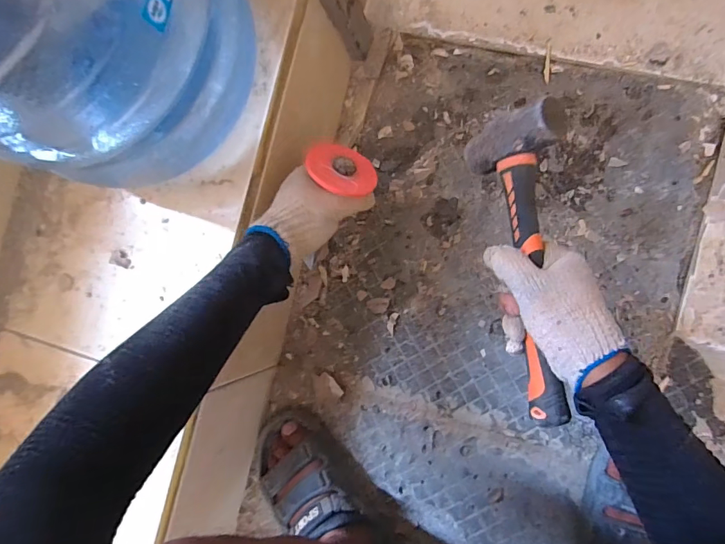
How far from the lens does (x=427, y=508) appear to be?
57.7 cm

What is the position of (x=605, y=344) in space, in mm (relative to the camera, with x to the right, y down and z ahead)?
(188, 56, 308)

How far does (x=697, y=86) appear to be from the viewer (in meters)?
0.496

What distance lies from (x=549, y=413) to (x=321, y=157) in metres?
0.337

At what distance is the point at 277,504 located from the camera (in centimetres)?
57.4

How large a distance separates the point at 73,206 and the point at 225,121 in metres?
0.226

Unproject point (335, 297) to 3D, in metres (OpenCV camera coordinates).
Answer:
(-0.036, 0.037, 0.620)

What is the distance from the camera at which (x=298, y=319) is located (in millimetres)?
633

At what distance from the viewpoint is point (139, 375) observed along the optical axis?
1.088 feet

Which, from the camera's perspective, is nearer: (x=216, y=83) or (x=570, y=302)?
(x=570, y=302)

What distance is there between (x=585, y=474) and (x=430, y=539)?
23.2cm

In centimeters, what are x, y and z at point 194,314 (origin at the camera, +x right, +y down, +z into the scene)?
(-13.7, 3.5, 36.7)

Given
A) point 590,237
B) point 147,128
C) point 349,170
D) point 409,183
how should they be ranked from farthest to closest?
point 409,183
point 590,237
point 349,170
point 147,128

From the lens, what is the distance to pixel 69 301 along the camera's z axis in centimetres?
51.3

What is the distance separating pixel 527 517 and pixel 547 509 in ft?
0.094

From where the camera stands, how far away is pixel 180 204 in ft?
1.582

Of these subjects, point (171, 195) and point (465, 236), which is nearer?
point (171, 195)

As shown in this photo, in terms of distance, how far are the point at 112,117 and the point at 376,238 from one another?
34.4 cm

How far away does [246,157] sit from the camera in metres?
0.460

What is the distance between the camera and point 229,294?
38.5cm

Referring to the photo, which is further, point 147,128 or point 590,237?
point 590,237

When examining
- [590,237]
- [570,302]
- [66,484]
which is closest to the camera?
[66,484]

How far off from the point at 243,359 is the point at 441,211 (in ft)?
1.063
